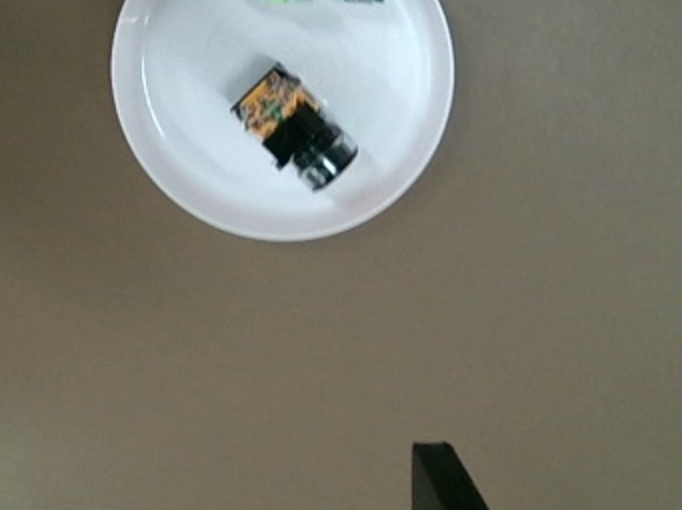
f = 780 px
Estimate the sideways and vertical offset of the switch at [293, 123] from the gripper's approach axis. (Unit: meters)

right: 0.044 meters, up: 0.059 meters

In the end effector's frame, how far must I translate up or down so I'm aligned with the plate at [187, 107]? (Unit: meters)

up: 0.067 meters

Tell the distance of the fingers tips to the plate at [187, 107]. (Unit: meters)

0.297 meters

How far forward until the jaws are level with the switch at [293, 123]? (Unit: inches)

10.1 inches

